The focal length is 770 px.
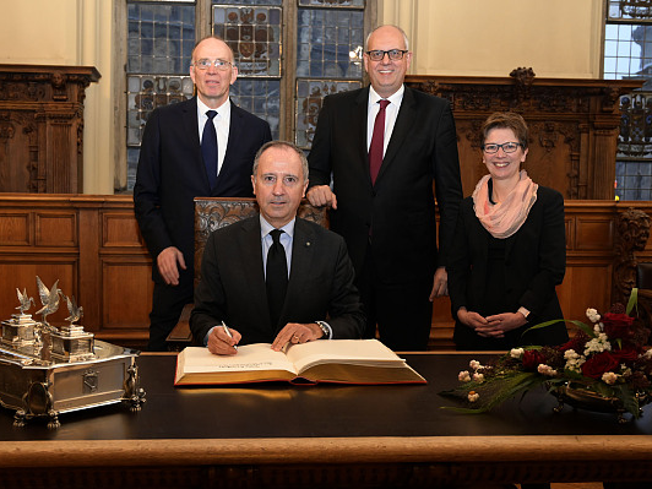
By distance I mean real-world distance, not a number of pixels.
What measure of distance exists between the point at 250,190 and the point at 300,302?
3.52 feet

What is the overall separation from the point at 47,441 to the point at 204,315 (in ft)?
3.69

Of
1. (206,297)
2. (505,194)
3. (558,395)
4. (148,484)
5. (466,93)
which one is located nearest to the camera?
(148,484)

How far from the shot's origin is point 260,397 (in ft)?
5.59

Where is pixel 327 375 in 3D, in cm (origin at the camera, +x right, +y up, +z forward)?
(0, -31, 184)

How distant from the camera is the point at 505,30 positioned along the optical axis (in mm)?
8154

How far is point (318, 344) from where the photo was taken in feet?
6.77

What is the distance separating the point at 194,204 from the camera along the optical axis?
3.31 meters

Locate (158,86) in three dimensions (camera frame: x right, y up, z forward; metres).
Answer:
(-1.82, 1.72, 8.39)

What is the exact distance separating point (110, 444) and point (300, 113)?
24.2ft

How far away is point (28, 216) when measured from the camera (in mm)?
5462

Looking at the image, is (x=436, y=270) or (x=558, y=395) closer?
(x=558, y=395)

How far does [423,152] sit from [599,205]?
286cm

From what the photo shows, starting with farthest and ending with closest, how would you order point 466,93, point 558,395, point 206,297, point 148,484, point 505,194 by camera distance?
point 466,93, point 505,194, point 206,297, point 558,395, point 148,484

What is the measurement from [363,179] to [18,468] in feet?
6.96

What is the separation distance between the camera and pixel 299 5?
8.49 metres

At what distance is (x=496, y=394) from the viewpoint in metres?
1.57

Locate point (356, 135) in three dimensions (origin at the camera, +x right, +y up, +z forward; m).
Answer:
(0.13, 0.47, 3.31)

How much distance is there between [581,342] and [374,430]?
1.76 feet

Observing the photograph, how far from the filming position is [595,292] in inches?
223

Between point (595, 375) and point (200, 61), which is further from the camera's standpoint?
point (200, 61)

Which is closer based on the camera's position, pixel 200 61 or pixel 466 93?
pixel 200 61

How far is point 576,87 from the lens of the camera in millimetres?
8037
